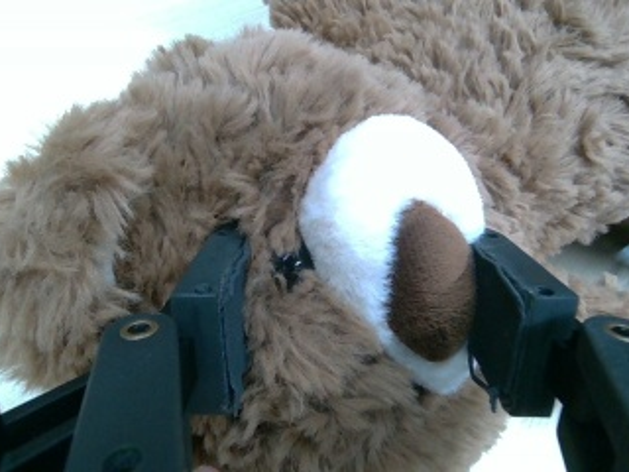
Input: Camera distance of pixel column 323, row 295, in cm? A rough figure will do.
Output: Approx. 11 centimetres
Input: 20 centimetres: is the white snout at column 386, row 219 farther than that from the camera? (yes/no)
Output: No
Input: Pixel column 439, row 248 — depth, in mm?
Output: Approx. 97 millimetres
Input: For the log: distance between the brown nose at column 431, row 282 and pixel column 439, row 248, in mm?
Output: Approx. 8 millimetres
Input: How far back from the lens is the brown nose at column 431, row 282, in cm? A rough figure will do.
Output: Approx. 10 centimetres
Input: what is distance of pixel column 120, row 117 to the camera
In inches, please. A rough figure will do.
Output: Approx. 5 inches
